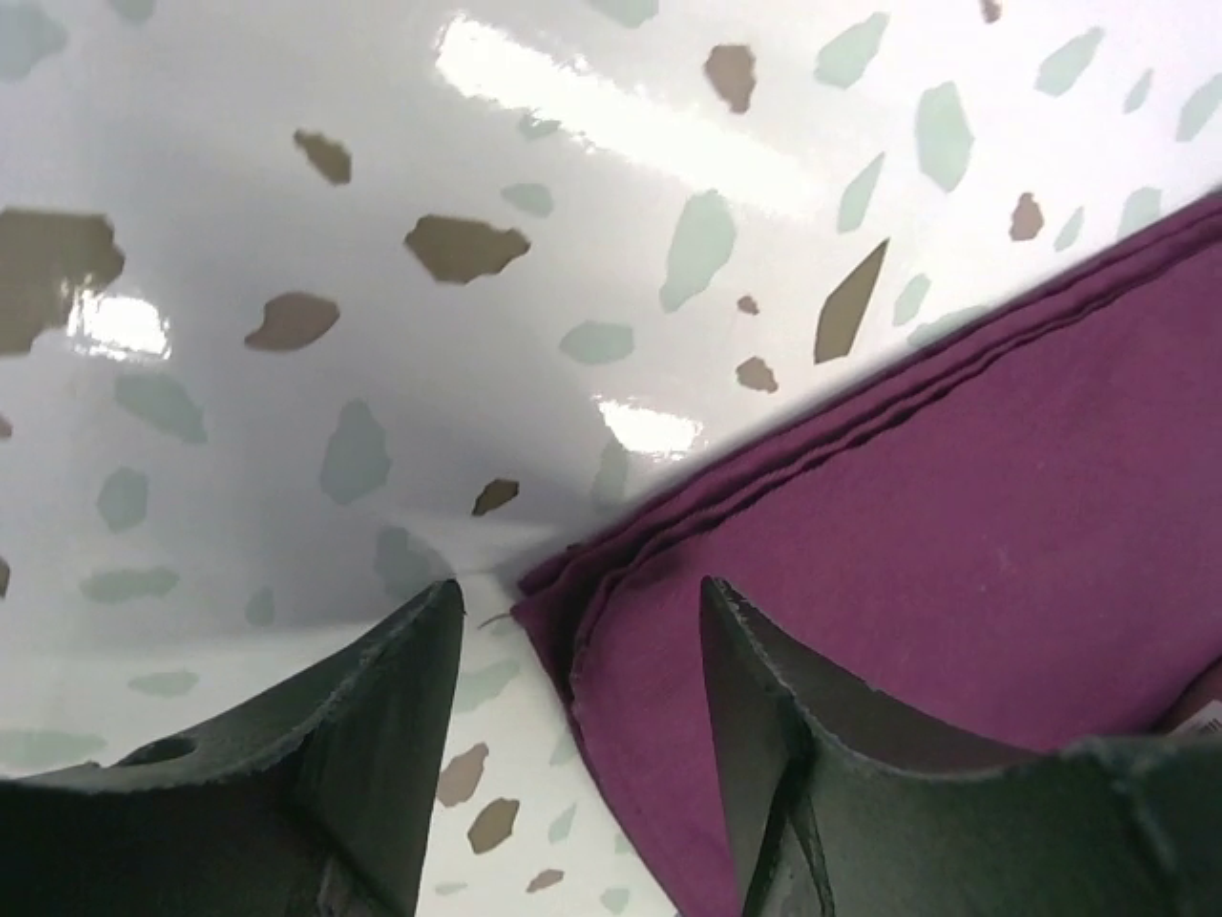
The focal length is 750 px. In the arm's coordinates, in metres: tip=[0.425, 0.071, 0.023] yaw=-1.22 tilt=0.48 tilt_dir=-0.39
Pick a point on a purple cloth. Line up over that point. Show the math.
Purple cloth: at (986, 533)
Where the gripper would land: (567, 559)
Error right in the image: about 0.118 m
Error up in the image: about -0.019 m, ignoring height (the point only appears above the landing spot because of the viewpoint)
Image right, in the arm's axes = (cos(yaw), sin(yaw)) = (cos(-1.22), sin(-1.22)) = (0.344, -0.939)
Image up, in the arm's axes = (-sin(yaw), cos(yaw)) = (0.939, 0.344)
Move = error right * image right + error up * image up = 0.118 * (0.344, -0.939) + (-0.019) * (0.939, 0.344) = (0.023, -0.117) m
Goal = tip + move = (0.425, 0.071) + (0.023, -0.117) = (0.448, -0.046) m
Length of the move = sqrt(0.023^2 + (-0.117)^2) = 0.119 m
Lined up already (within 0.02 m)? 0.119 >= 0.02, so no
